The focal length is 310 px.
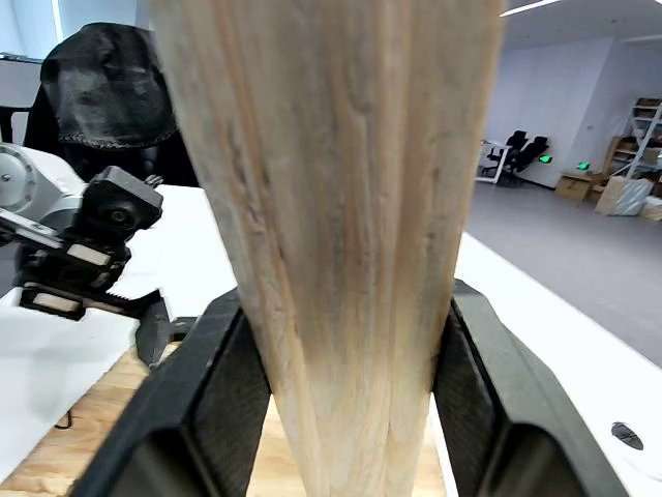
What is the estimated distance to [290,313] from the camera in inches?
2.58

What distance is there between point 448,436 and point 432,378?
0.043 feet

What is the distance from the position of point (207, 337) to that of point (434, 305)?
0.157 feet

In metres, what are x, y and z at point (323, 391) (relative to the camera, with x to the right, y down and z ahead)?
(-0.004, 0.032, 0.079)

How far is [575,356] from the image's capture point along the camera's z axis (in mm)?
348

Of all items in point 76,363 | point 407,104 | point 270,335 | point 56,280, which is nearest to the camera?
point 407,104

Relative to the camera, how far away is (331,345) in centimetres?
7.0

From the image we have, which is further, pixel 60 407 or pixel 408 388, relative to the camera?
pixel 60 407

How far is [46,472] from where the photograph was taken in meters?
0.20

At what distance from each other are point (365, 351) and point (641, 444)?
32.8 centimetres

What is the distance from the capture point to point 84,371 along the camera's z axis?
0.903 feet

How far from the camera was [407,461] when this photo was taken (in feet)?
0.32

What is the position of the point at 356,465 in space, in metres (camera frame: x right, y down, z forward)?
(0.005, 0.060, 0.094)

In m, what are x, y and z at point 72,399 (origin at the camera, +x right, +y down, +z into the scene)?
(-0.213, 0.108, 0.249)

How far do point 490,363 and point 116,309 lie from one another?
27.3 centimetres

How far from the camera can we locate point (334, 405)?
81 mm

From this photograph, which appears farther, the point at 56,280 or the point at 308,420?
the point at 56,280

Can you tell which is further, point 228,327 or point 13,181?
point 13,181

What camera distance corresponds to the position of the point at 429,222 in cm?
5.7

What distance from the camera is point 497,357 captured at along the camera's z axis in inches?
2.28

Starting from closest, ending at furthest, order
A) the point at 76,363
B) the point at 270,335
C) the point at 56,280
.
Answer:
the point at 270,335 → the point at 56,280 → the point at 76,363

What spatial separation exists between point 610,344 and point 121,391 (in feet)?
1.69

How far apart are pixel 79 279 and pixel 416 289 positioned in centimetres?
24.6
